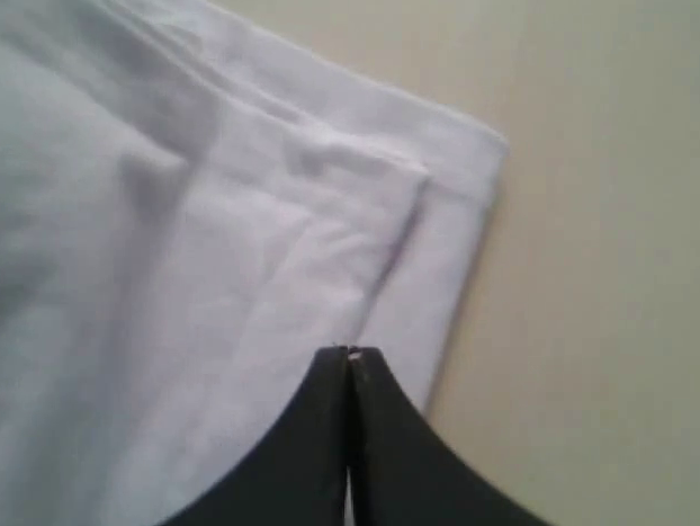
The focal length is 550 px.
The distance between the lens and the spot at pixel x=313, y=54 is 158 mm.
The distance of the shirt at pixel x=324, y=220 from the spot at pixel x=611, y=497 is about 104 mm.
The real-world distance between the spot at pixel x=388, y=518 and the spot at pixel x=411, y=109 is approximately 117 mm.
Of the spot at pixel x=388, y=518 and the shirt at pixel x=324, y=220, the one in front from the camera's view is the spot at pixel x=388, y=518.
The spot at pixel x=612, y=213 and the spot at pixel x=313, y=54 sit about 95 mm from each other.
A string stretched from the spot at pixel x=671, y=470 to the spot at pixel x=517, y=105 would measure 104 mm.
The depth of the spot at pixel x=671, y=470 is 148 mm.
